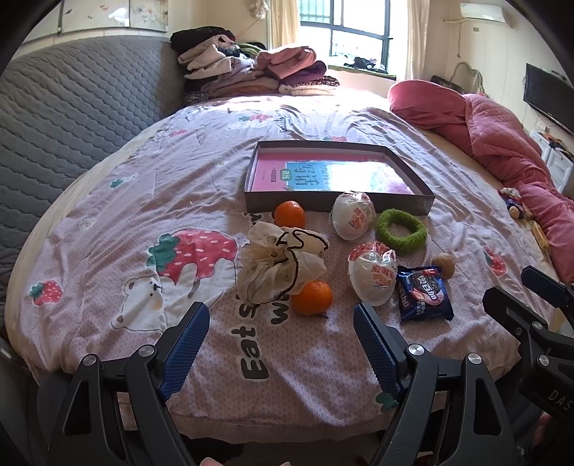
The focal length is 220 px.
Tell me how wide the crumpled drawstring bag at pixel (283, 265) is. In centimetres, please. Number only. 7.9
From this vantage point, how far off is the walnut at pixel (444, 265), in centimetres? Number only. 21.4
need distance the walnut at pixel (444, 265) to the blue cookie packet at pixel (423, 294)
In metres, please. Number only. 0.062
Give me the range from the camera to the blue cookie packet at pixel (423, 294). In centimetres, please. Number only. 18.8
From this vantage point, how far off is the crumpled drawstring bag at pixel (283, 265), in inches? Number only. 7.3
